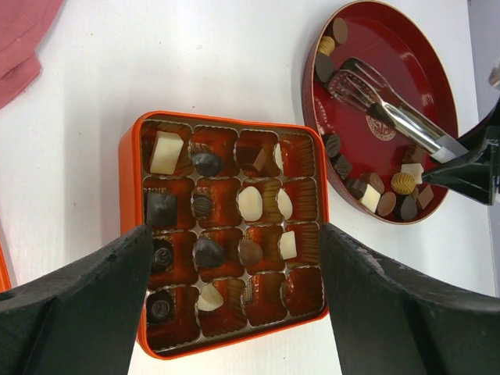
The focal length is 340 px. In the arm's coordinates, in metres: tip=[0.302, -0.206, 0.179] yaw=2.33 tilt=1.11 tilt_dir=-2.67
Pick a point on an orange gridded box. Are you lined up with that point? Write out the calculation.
Orange gridded box: pixel (271, 291)
Going straight down, the gripper lands at: (140, 235)
Offset right in the picture ≈ 0.108 m
Offset up in the picture ≈ -0.050 m
Picture right, in the arm's axes = (cos(yaw), sin(yaw)) = (cos(2.33), sin(2.33)) = (-0.688, 0.725)
Picture up, in the arm's axes = (-sin(yaw), cos(yaw)) = (-0.725, -0.688)
Move = offset right × picture right + offset up × picture up = 0.108 × (-0.688, 0.725) + (-0.050) × (-0.725, -0.688) = (-0.038, 0.113) m
Goal = tip + move = (0.302, -0.206) + (-0.038, 0.113) = (0.264, -0.093) m
Distance to move = √((-0.038)² + 0.113²) = 0.119 m
Lined up (within 0.02 m)? 0.119 ≥ 0.02, so no
